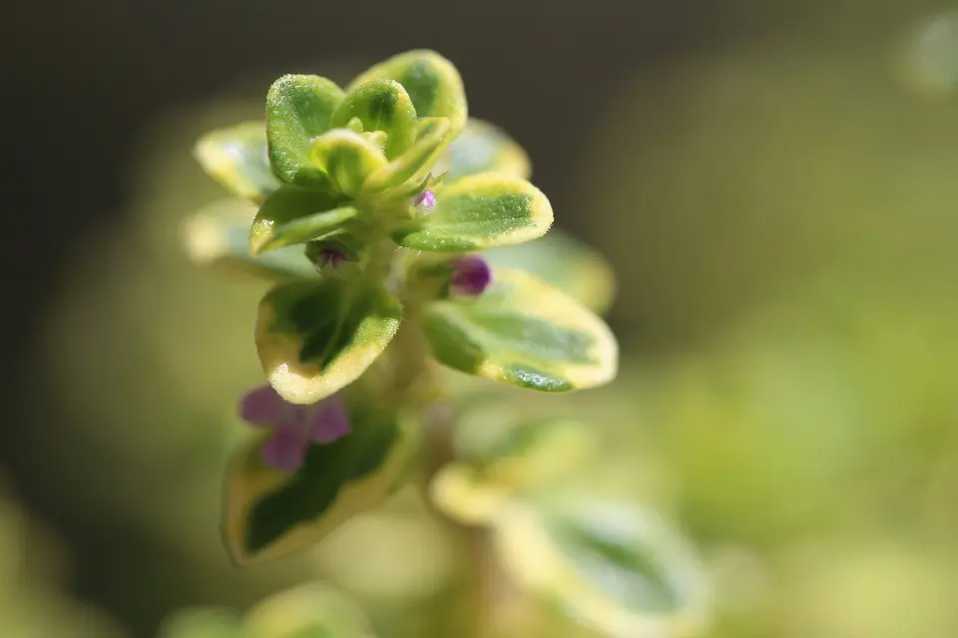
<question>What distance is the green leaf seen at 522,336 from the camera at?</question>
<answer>7 centimetres</answer>
